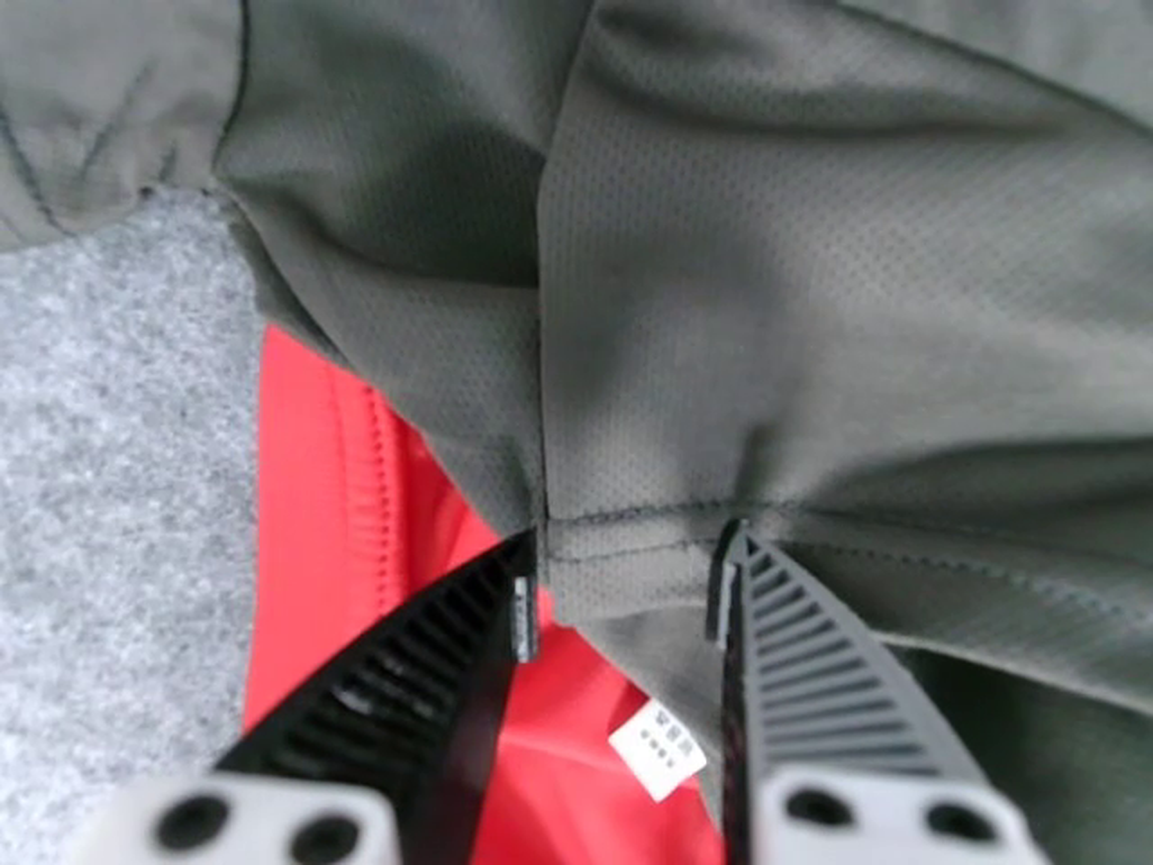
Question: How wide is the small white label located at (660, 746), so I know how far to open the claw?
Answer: I'd estimate 1.3 cm.

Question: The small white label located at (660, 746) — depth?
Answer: 14.7 cm.

